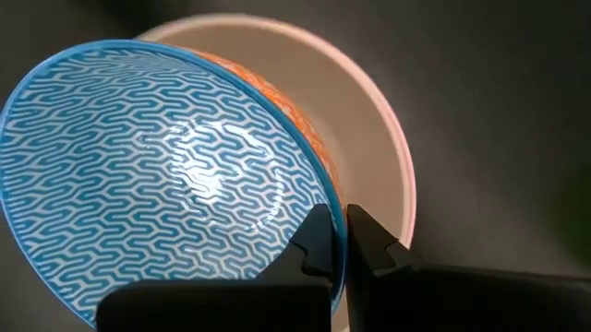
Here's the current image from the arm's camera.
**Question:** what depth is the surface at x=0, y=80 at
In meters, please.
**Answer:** 0.257

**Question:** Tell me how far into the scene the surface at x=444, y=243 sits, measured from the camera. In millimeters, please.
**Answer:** 215

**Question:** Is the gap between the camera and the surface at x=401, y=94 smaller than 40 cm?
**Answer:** yes

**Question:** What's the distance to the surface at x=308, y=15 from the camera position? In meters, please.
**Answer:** 0.220

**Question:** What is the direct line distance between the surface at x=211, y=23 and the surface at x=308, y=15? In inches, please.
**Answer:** 3.9

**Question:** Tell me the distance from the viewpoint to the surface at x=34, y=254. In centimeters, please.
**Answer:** 12.6

